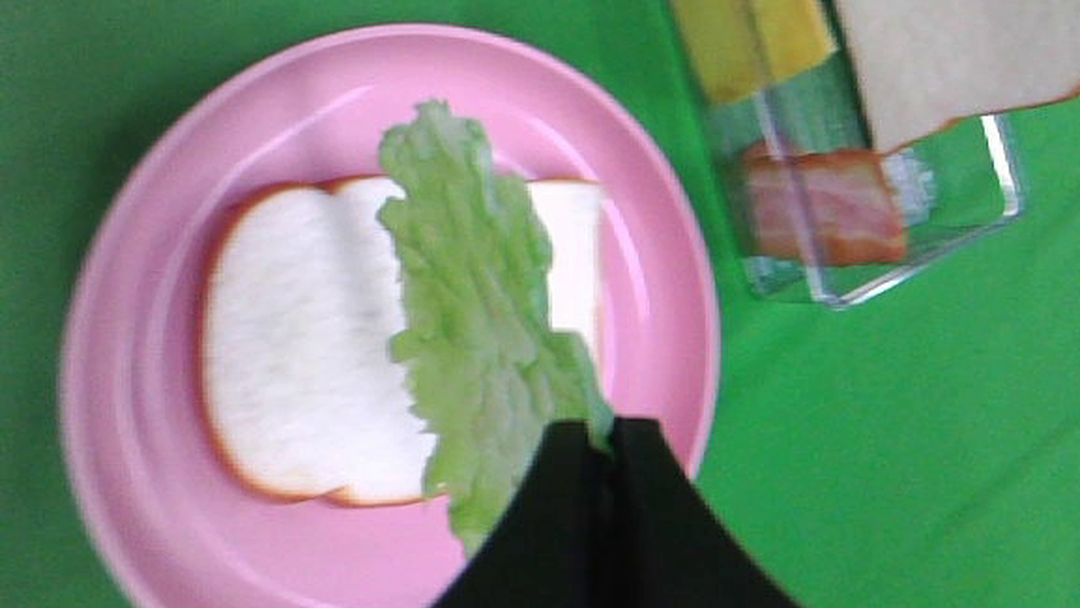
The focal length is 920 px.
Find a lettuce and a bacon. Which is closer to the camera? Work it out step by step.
Lettuce: at (472, 208), depth ≈ 15.5 cm
Bacon: at (854, 210), depth ≈ 33.1 cm
Compare the depths: 15.5 < 33.1
Closer: lettuce
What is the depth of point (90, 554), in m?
0.258
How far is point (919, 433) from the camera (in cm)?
44.1
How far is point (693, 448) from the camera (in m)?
0.334
